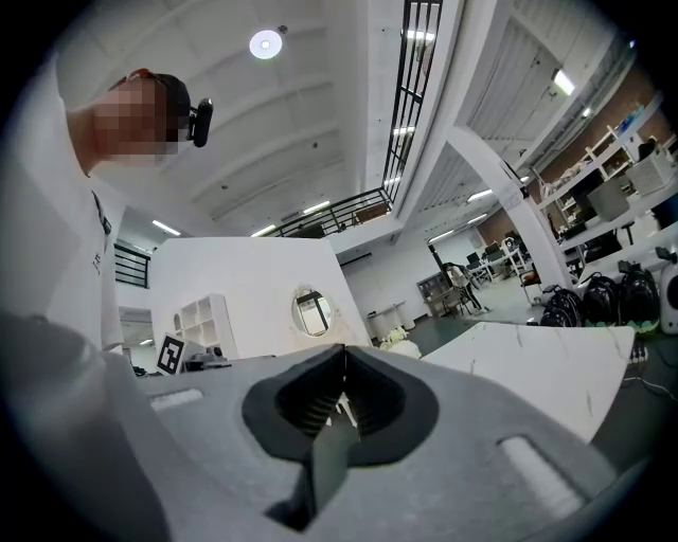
Looking through the camera, the point at x=455, y=151 is about one hundred sixty-seven centimetres away.
The range from the camera to the point at x=413, y=196 is two hundred seventy-six centimetres.
The vector from the point at x=358, y=279 to the point at x=315, y=266 has a length of two hundred seventy-four centimetres.
The additional distance from the camera to the point at x=358, y=279, beyond the point at x=309, y=247, is two hundred fifty-one centimetres.
The front-to-back separation from the point at x=315, y=266 back to the point at x=275, y=133 is one hundred seventy centimetres.
The range from the camera to the point at x=351, y=121 is three hundred fifty-six centimetres.
